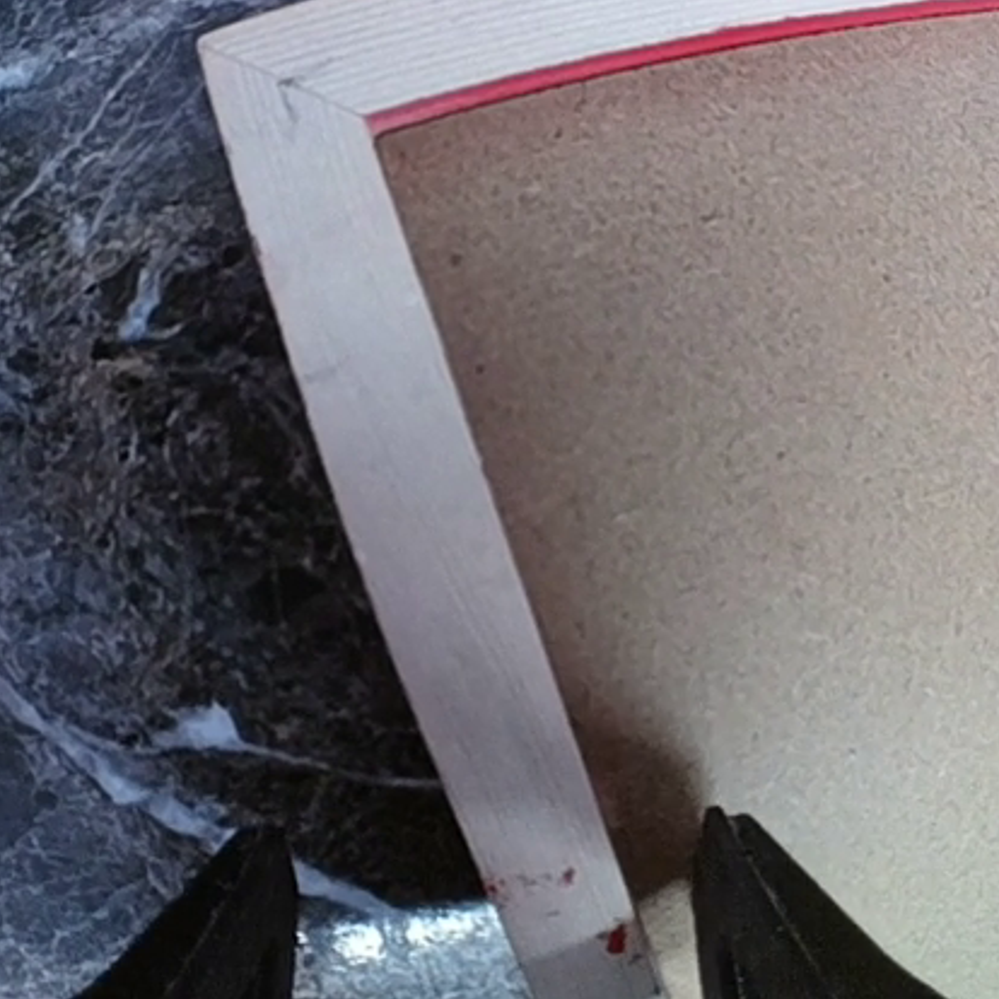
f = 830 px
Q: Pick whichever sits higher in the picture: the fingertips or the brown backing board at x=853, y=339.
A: the brown backing board at x=853, y=339
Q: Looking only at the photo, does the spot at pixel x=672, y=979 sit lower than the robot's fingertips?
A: yes
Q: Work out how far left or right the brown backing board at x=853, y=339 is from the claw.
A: right: 0.047 m
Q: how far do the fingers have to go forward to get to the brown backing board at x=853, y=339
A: 0.035 m
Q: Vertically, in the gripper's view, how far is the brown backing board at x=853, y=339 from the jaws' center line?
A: up: 0.056 m
